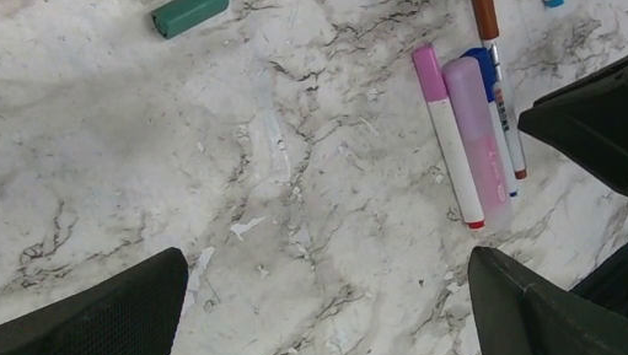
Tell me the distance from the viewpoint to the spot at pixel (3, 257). The spot at pixel (3, 257) sits about 0.204 meters away.
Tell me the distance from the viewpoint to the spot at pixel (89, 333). The spot at pixel (89, 333) sits about 0.095 meters away.
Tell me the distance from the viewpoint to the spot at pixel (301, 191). The spot at pixel (301, 191) sits about 0.271 meters away.
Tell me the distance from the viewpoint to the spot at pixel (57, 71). The spot at pixel (57, 71) sits about 0.205 meters away.
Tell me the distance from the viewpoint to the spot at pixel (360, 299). The spot at pixel (360, 299) sits about 0.304 meters away.
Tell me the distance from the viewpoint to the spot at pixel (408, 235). The spot at pixel (408, 235) sits about 0.317 meters away.
